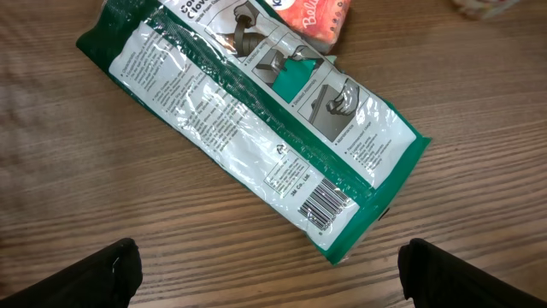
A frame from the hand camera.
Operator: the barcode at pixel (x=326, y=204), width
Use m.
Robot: Approx. 0.035 metres
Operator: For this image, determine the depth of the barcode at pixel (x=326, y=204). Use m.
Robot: Approx. 0.231 metres
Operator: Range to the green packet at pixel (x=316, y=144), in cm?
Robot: Approx. 22.4 centimetres
